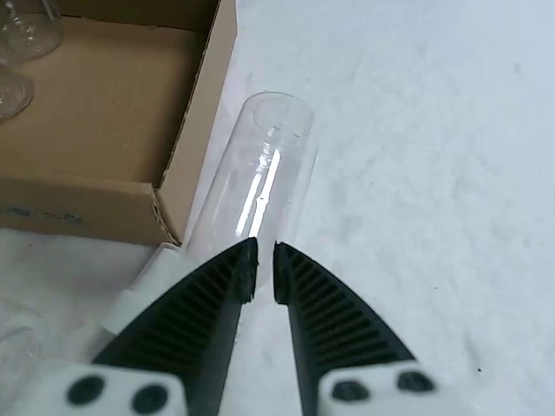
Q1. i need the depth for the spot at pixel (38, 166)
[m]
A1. 0.204 m

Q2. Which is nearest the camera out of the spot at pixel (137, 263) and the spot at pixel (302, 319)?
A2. the spot at pixel (302, 319)

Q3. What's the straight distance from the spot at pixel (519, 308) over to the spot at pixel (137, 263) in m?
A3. 0.171 m

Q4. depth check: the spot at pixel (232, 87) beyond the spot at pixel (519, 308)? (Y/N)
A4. Y

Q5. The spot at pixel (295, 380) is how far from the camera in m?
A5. 0.159 m

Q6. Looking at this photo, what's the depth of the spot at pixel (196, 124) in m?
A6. 0.182 m

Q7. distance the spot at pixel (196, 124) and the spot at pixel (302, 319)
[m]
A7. 0.114 m

